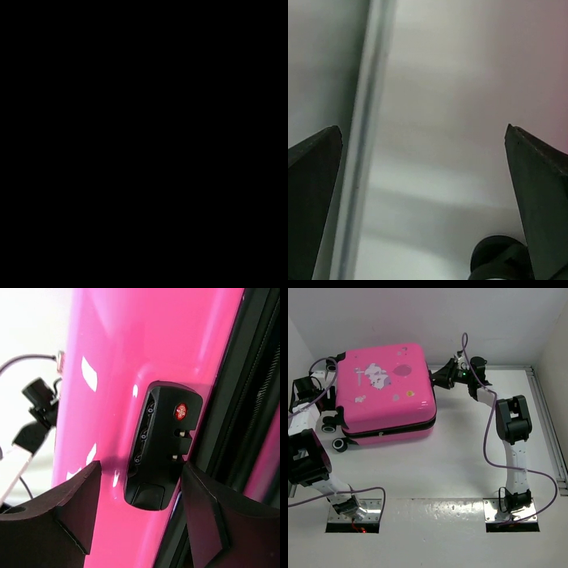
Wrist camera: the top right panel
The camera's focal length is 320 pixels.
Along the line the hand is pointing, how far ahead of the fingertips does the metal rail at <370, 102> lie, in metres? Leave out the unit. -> 0.107
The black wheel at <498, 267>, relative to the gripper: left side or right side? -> right
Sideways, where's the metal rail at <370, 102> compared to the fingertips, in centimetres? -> left: 5.6
